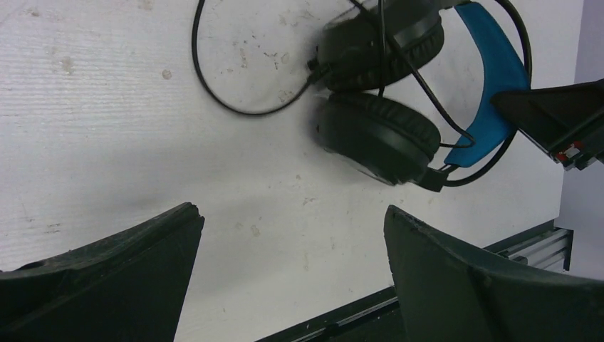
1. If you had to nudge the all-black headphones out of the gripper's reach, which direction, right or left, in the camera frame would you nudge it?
right
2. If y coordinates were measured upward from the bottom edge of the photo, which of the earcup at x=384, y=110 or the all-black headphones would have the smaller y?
the earcup
